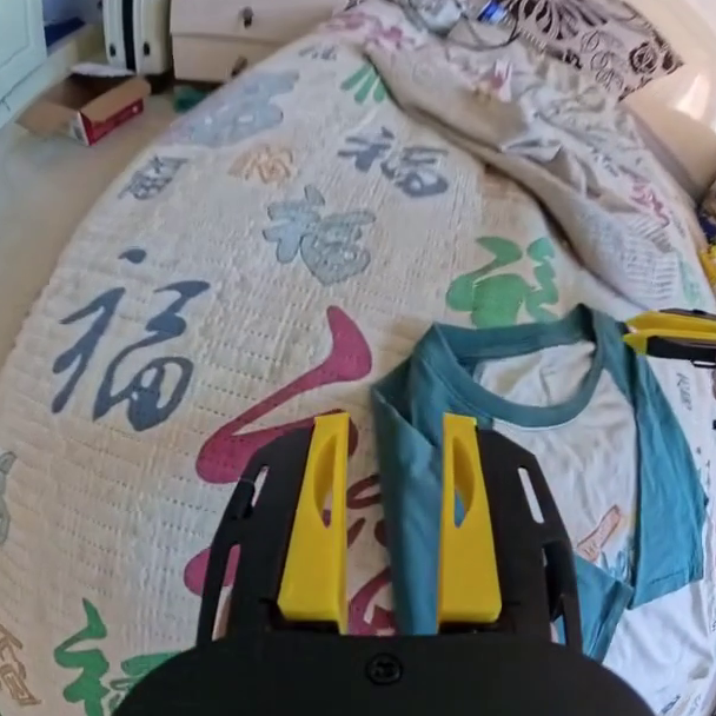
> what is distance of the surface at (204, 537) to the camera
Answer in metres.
roughly 0.143 metres
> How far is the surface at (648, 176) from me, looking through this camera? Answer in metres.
roughly 0.515 metres
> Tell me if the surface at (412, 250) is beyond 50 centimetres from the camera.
nope
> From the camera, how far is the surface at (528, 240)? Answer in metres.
roughly 0.264 metres
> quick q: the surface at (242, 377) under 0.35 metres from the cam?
yep
